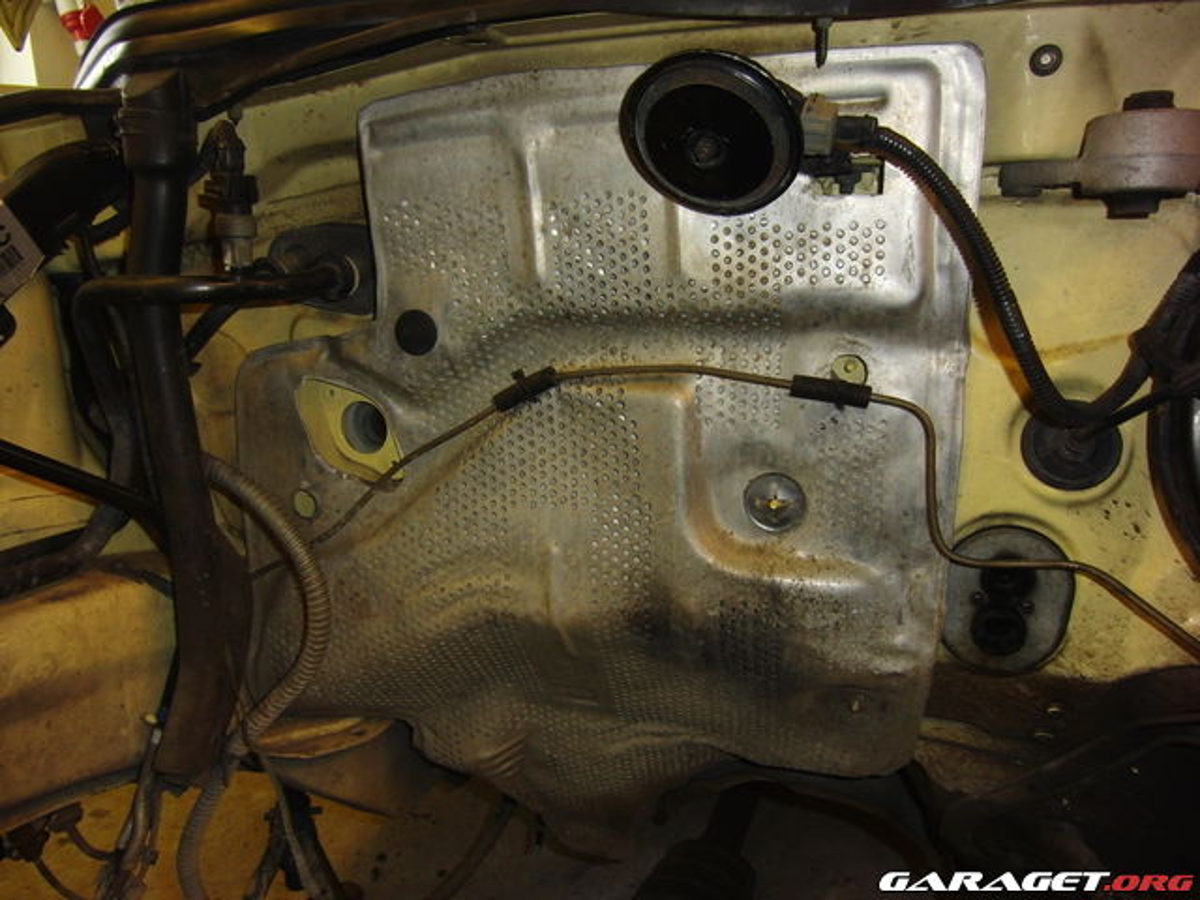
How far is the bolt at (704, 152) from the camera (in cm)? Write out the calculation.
Edges: (686, 149), (727, 149)
True span ≈ 2.3 cm
Span in the image = 727 - 686 = 41 px
Focal length ≈ 830 px
Distance = focal length * true span / span in the image = 830 * 2.3 / 41 = 46.6 cm
